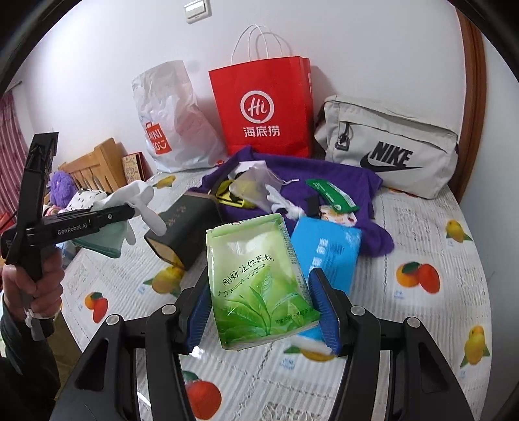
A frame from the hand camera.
Against the green tissue pack at 260,296, in depth from the camera, the grey Nike bag at 413,152 is farther.
Taking the grey Nike bag at 413,152 as reference, the green tissue pack at 260,296 appears on the left side in the photo.
Toward the green tissue pack at 260,296, the grey Nike bag at 413,152 must move in the image in this vertical direction: down.
